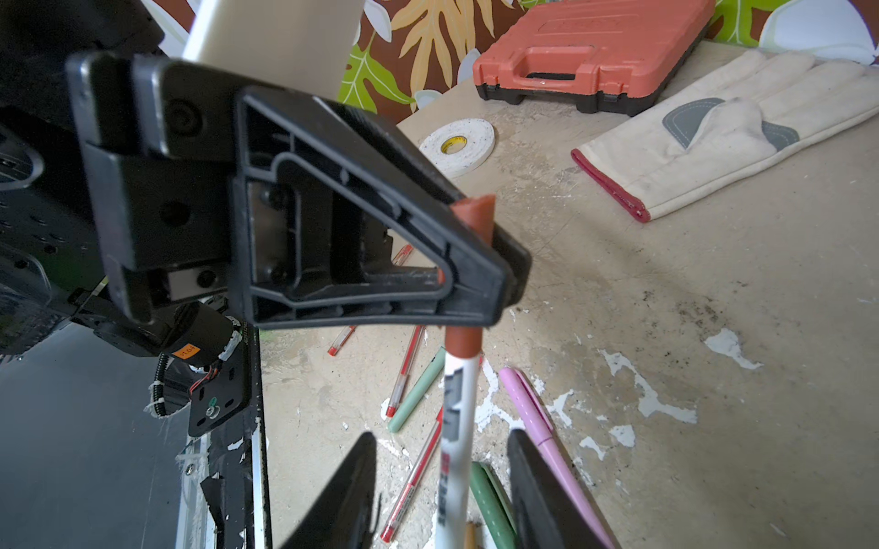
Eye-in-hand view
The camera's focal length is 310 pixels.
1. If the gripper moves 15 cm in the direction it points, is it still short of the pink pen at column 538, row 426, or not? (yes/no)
No
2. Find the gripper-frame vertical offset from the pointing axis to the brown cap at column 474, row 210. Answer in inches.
2.6 in up
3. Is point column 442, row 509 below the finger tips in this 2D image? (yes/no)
Yes
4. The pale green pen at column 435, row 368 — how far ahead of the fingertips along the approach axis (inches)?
6.0 in
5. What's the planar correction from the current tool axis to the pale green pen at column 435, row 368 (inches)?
0.2 in to the left; 4.3 in down
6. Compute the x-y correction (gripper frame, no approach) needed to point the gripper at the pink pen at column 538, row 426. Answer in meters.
0.073 m to the right; 0.107 m down
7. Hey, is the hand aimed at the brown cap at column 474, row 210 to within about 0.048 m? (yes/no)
No
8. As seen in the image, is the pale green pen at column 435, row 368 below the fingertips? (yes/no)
No
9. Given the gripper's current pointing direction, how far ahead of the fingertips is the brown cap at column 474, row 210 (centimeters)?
1.6 cm
